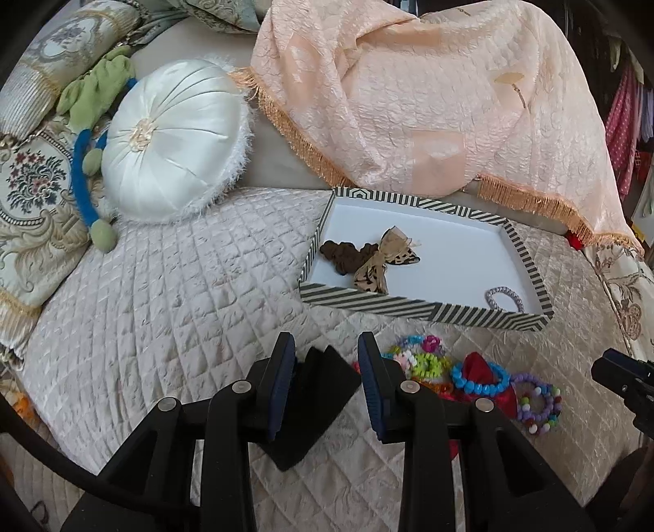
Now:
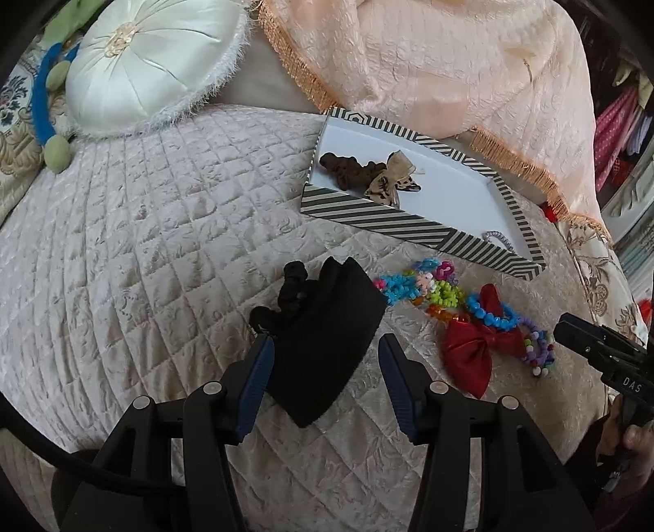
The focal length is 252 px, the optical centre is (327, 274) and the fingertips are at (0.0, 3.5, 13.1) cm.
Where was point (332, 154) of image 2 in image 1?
[331, 242]
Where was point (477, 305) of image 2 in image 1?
[459, 375]
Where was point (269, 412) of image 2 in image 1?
[262, 458]
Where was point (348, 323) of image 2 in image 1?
[326, 395]
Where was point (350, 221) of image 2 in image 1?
[344, 306]
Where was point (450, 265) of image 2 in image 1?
[435, 338]
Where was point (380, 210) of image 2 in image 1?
[366, 296]
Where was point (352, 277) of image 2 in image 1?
[326, 363]
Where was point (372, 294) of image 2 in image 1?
[347, 375]
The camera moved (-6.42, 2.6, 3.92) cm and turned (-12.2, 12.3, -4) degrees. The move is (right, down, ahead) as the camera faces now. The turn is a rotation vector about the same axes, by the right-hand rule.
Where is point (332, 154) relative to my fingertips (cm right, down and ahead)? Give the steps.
Same point in image 1: (331, 242)
Lens distortion: small
Corrected for the turn = (331, 242) rotated by (12.2, -12.3, 4) degrees = (279, 182)
Parallax in x = 279 - 332 = -53 px
Pixels from centre = 279 - 327 = -48 px
Depth = (focal length × move right - pixels from centre × move ahead) / parallax = (252 × (-6.42) - (-48) × 3.92) / (-53) = (-1617.84 - (-188.16)) / (-53) = -1429.68 / (-53) = 27.0 cm
Right of the camera ≈ 0.6 cm
Down from the camera ≈ -14.0 cm
From the fingertips = (right, down, depth) - fingertips = (0.6, -14.0, 27.0) - (0.0, 3.5, 13.1) = (0.6, -17.5, 13.9) cm
Between the fingers? no
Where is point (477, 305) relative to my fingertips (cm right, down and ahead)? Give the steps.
Same point in image 1: (459, 375)
Lens distortion: large, but it has little effect on this depth
Corrected for the turn = (459, 375) rotated by (12.2, -12.3, 4) degrees = (386, 317)
Parallax in x = 386 - 477 = -91 px
Pixels from centre = 386 - 327 = 59 px
Depth = (focal length × move right - pixels from centre × move ahead) / parallax = (252 × (-6.42) - 59 × 3.92) / (-91) = (-1617.84 - 231.28) / (-91) = -1849.12 / (-91) = 20.3 cm
Right of the camera ≈ 14.0 cm
Down from the camera ≈ 2.9 cm
From the fingertips = (right, down, depth) - fingertips = (14.0, 2.9, 20.3) - (0.0, 3.5, 13.1) = (14.0, -0.6, 7.2) cm
Between the fingers? no
